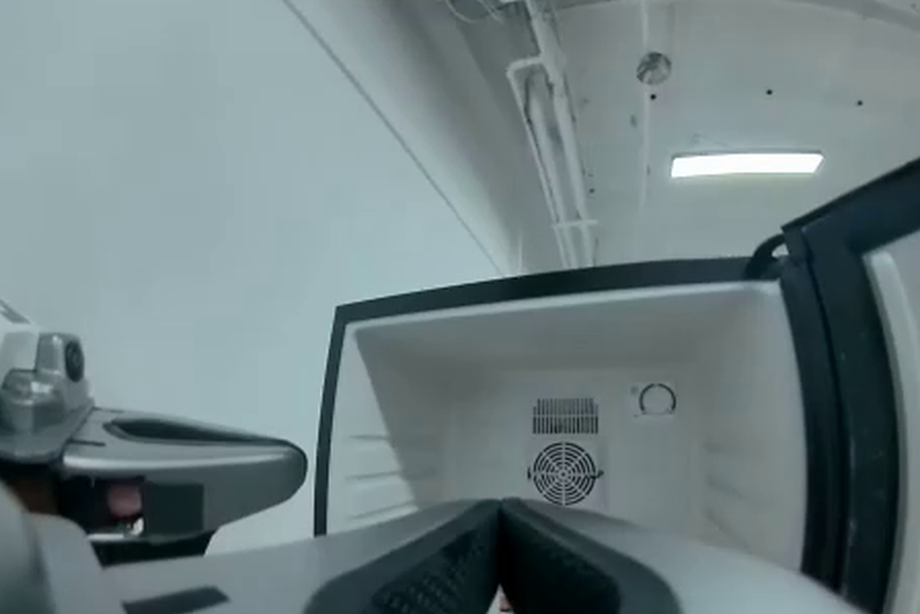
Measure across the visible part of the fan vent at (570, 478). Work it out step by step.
True span ≈ 8.7 cm
Endpoints: (541, 450), (588, 496)
Span in pixels = sqrt((588 - 541)^2 + (496 - 450)^2) = 66 px
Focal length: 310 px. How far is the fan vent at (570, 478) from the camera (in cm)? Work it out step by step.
Depth = focal length * true span / span in pixels = 310 * 8.7 / 66 = 40.9 cm
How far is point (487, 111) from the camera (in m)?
2.347
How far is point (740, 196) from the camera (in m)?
3.142
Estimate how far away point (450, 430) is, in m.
0.459
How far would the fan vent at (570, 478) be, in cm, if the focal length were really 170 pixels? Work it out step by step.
Depth = focal length * true span / span in pixels = 170 * 8.7 / 66 = 22.4 cm
